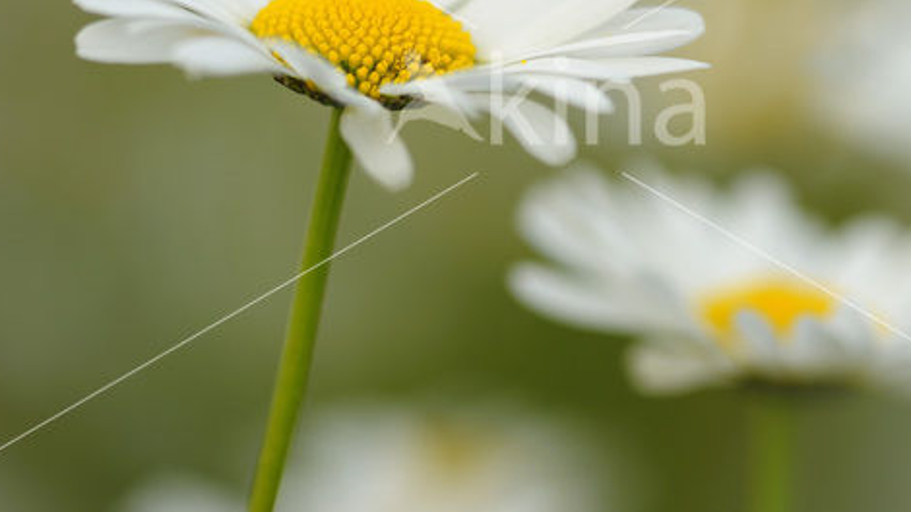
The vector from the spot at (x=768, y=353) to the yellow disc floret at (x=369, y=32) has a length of 4.9 cm.
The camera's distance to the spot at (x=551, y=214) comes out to 20.2 cm.
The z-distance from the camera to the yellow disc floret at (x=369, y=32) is 15.5 cm.
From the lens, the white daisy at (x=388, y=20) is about 15.7 cm away.
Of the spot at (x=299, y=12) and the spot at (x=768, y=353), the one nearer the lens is the spot at (x=299, y=12).
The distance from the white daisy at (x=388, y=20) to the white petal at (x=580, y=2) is 1.4 cm.
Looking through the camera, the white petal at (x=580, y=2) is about 15.9 cm away.
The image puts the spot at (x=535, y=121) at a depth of 14.5 cm.
